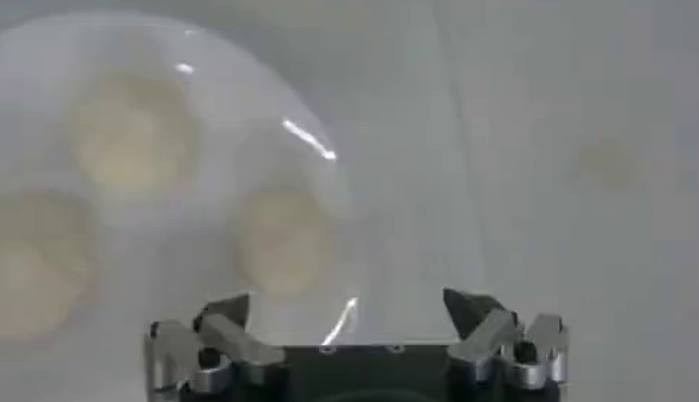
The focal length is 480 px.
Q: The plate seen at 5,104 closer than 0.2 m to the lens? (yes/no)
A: no
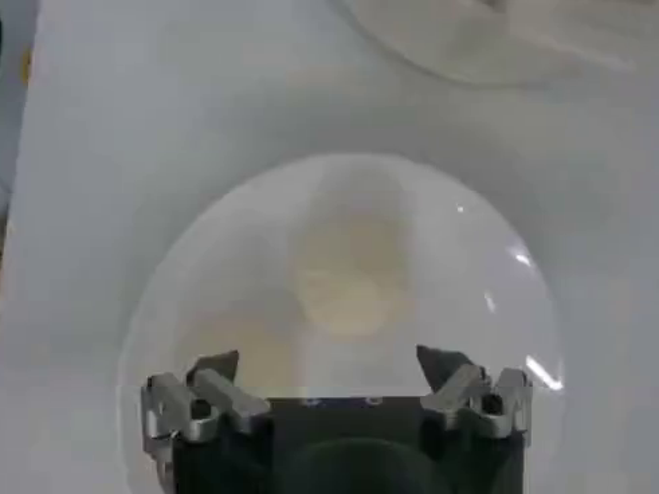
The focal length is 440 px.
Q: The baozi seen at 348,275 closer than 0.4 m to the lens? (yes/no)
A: yes
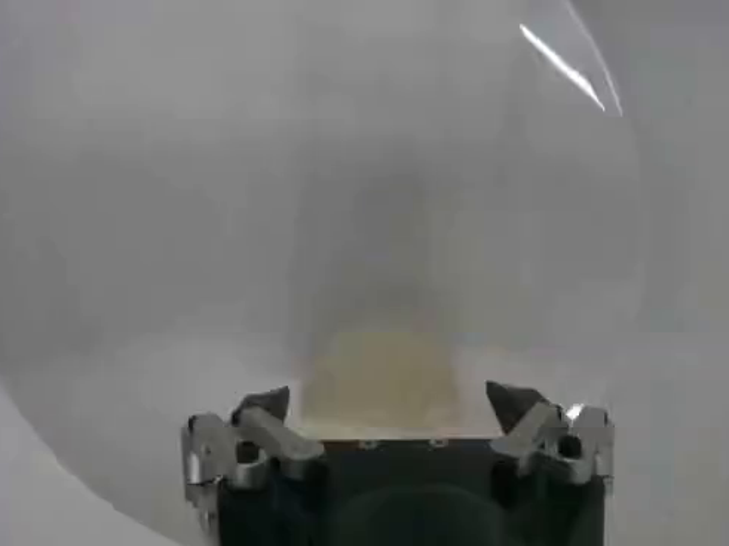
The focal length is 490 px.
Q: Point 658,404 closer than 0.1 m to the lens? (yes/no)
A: no
